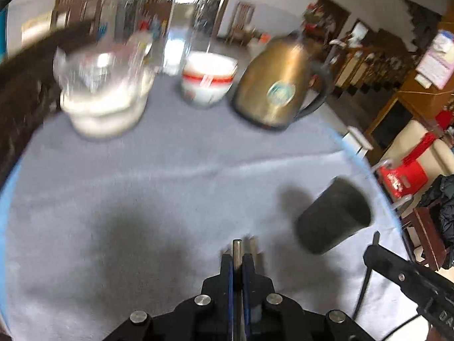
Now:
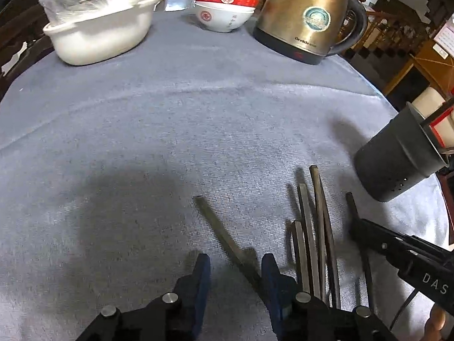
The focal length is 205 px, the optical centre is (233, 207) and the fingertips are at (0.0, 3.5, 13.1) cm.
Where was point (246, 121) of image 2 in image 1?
[213, 203]
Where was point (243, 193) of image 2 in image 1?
[206, 256]
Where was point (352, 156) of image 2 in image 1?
[295, 220]
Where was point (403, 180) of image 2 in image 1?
[333, 238]
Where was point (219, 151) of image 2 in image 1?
[192, 228]
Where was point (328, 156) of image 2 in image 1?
[272, 224]
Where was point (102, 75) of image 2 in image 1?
[110, 155]
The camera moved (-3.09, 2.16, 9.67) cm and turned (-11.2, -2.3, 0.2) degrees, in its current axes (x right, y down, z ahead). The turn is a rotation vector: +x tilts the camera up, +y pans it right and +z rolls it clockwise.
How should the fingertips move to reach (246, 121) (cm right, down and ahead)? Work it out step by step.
Match in image 1: (213, 203)
Lens distortion: too large to triangulate
Estimated depth ≈ 18.9 cm
Right of the camera ≈ 1.3 cm
Down from the camera ≈ -8.5 cm
From the fingertips = (right, down, depth) - fingertips = (1.3, -8.5, 18.9) - (0.0, 3.5, 13.1) = (1.3, -12.0, 5.8) cm
Is that point where the fingertips would close? no
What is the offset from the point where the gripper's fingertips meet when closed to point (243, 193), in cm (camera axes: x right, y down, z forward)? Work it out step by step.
Match in image 1: (206, 256)
Lens distortion: small
Corrected for the turn = (206, 256) rotated by (11.2, 2.3, -0.2) degrees = (215, 215)
Disparity in x = 215 - 243 = -28 px
Pixels from centre = 215 - 233 = -18 px
Depth = (focal length * move right - pixels from centre * move ahead) / disparity = (205 * (-3.09) - (-18) * 9.67) / (-28) = (-633.45 - (-174.06)) / (-28) = -459.39 / (-28) = 16.4 cm
Right of the camera = (x - centre x) * depth / focal length = (243 - 233) * 16.4 / 205 = 0.8 cm
Down from the camera = (y - centre y) * depth / focal length = (193 - 207) * 16.4 / 205 = -1.1 cm
From the fingertips = (right, down, depth) - fingertips = (0.8, -1.1, 16.4) - (0.0, 3.5, 13.1) = (0.8, -4.6, 3.3) cm
Is that point where the fingertips would close? no
